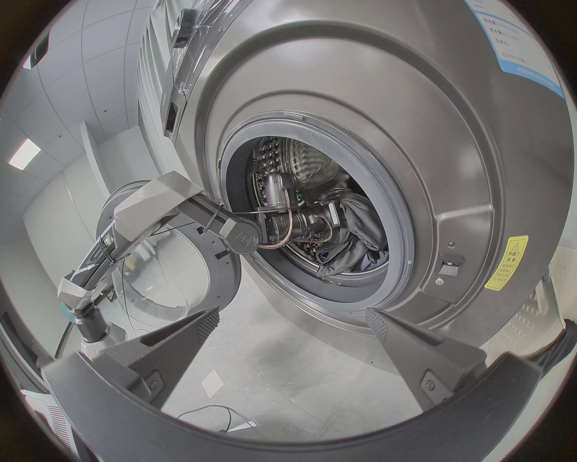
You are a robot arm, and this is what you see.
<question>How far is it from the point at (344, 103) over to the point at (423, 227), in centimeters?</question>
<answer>10.8 centimeters</answer>
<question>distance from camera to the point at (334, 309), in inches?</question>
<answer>10.7 inches</answer>
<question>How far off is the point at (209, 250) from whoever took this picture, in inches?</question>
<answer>13.7 inches</answer>
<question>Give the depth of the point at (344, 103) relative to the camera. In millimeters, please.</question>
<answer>86 millimeters</answer>
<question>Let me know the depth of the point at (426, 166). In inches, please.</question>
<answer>3.0 inches</answer>
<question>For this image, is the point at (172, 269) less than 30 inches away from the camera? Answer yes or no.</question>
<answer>Yes</answer>
